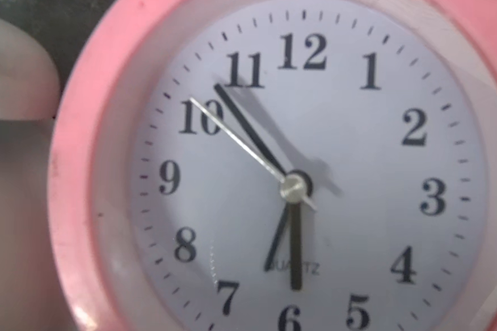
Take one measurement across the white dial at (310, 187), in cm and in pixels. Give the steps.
True span ≈ 7.6 cm
Edge pixels: (131, 191), (486, 184)
Span in pixels = √((486 − 131)² + (191 − 184)²) = 355 px
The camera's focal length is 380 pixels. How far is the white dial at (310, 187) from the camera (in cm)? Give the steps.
Distance from the camera = focal length × true span / span in pixels = 380 × 7.6 / 355 = 8.1 cm
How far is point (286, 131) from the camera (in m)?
0.085
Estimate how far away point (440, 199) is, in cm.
7.9
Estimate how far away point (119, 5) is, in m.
0.078
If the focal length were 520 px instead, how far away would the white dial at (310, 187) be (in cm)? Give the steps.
Distance from the camera = focal length × true span / span in pixels = 520 × 7.6 / 355 = 11.1 cm
